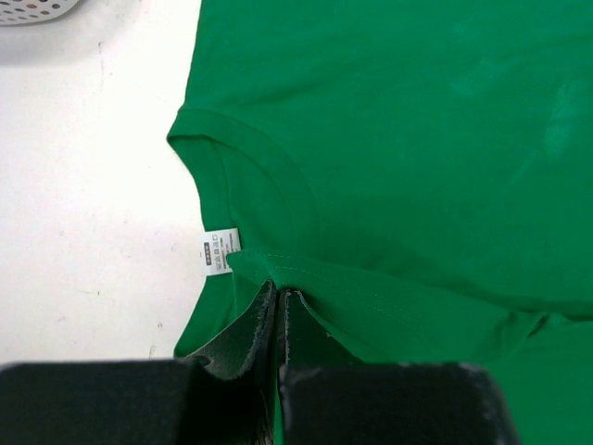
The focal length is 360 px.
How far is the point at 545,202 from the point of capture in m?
0.22

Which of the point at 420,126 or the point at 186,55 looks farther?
the point at 186,55

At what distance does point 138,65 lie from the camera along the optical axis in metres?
0.29

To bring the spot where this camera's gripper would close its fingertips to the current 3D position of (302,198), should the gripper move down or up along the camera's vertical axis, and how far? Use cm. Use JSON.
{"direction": "up", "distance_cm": 4.3}

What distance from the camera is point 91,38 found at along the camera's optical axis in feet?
0.98

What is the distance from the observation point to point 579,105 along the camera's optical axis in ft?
0.70

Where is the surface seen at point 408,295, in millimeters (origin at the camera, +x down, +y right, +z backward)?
(45, 68, -231)

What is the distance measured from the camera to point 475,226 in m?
0.23

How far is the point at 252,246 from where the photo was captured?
9.97 inches

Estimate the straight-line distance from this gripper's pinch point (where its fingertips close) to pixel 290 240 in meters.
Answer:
0.10

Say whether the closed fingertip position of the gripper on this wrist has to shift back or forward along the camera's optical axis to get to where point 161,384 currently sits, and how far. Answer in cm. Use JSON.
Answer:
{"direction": "back", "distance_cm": 11.6}

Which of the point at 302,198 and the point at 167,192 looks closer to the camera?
the point at 302,198

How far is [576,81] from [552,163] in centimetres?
5.1

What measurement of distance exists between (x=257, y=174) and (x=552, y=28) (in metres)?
0.21

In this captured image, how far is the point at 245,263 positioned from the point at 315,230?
5.5 centimetres

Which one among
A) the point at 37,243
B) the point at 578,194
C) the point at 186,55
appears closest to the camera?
the point at 578,194

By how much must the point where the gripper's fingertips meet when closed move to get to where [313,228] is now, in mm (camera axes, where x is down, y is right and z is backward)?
(-22, 16, -101)

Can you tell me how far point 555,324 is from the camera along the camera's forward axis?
0.21m

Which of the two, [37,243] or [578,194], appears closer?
[578,194]

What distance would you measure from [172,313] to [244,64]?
19.4 centimetres

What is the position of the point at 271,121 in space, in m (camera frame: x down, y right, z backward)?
(-0.074, -0.022, -0.257)

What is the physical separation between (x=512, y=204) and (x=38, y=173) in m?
0.37

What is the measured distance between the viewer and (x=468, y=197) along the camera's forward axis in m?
0.23

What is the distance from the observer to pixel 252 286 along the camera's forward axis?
246 millimetres

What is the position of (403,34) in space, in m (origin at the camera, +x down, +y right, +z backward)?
(-0.127, 0.067, -0.239)

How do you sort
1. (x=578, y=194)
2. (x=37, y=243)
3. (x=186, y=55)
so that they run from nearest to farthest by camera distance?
1. (x=578, y=194)
2. (x=186, y=55)
3. (x=37, y=243)

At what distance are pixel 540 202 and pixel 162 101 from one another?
10.81 inches
